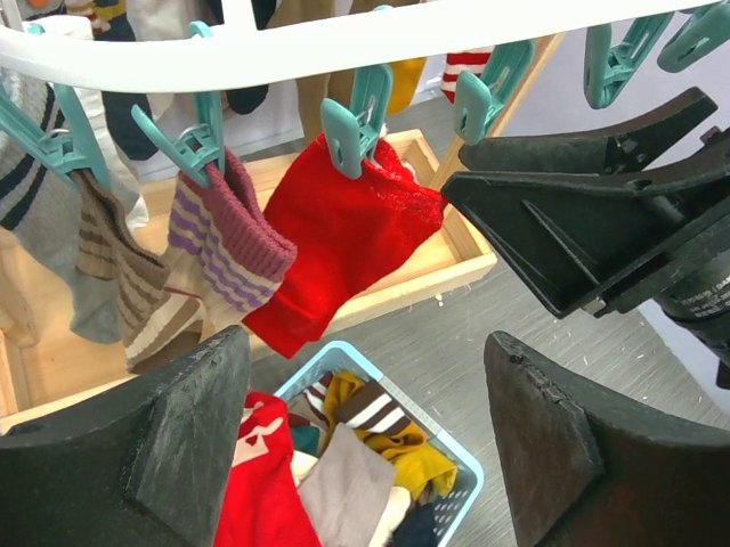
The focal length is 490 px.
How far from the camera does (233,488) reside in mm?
437

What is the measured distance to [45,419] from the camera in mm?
81

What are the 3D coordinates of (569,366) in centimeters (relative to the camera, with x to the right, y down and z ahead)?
(28.0, 12.7, 66.4)

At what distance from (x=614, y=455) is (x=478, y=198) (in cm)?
16.4

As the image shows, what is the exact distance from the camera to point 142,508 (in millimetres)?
80

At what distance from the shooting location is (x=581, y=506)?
0.258ft

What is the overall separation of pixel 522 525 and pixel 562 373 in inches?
1.45

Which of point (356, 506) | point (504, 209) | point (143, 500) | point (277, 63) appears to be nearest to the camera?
point (143, 500)

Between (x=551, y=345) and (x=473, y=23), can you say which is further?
(x=551, y=345)

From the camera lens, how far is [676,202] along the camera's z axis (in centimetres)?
19.0

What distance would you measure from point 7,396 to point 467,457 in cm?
43.6

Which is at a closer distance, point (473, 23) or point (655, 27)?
point (473, 23)

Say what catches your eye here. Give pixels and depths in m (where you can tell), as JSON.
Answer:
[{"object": "teal clip", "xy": [353, 120], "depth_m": 0.181}, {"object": "purple-striped sock", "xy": [222, 228]}]

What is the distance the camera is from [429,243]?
700 millimetres

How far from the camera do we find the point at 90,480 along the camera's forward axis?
0.216 feet

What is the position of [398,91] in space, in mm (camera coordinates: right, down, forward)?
(39, -207, 560)

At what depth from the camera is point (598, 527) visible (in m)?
0.073

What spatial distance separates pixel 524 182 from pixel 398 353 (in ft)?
1.421
